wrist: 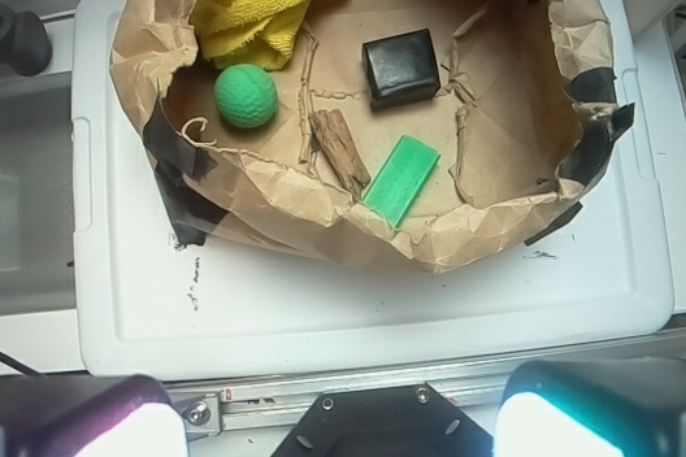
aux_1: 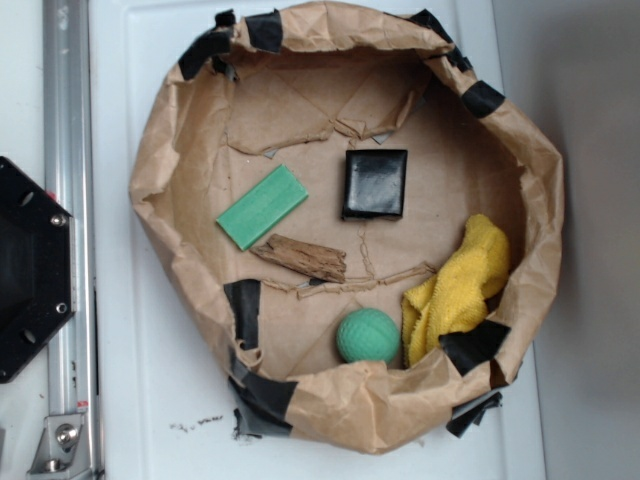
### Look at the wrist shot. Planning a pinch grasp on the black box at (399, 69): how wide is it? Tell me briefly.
I'd put it at 4.7cm.

